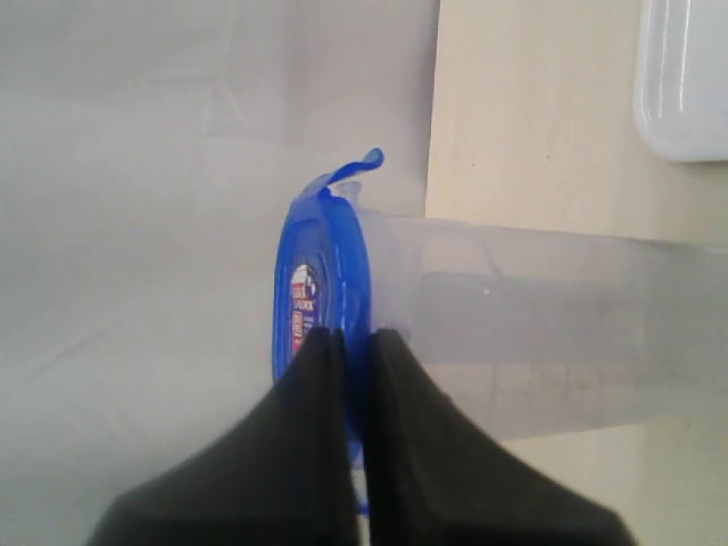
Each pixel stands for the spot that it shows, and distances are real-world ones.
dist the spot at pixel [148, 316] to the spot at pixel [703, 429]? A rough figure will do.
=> 364 mm.
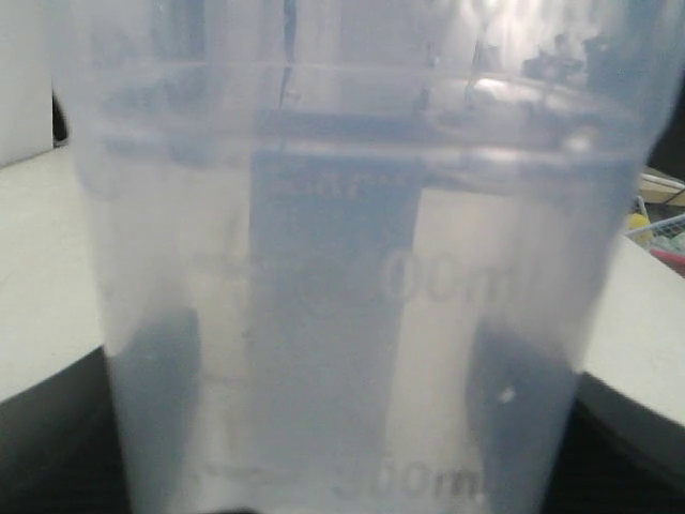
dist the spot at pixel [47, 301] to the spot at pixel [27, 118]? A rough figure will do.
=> 355 mm.
